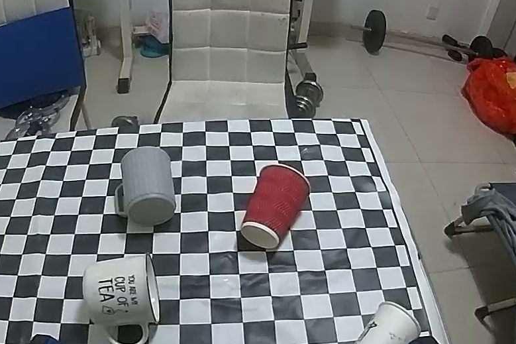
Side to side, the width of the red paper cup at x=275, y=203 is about 0.080 meters.
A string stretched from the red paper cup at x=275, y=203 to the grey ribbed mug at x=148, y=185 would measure 0.195 meters.
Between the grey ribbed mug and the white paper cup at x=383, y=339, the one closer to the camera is the white paper cup.
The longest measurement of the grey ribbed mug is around 0.131 meters.
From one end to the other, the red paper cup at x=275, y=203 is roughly 0.134 meters.
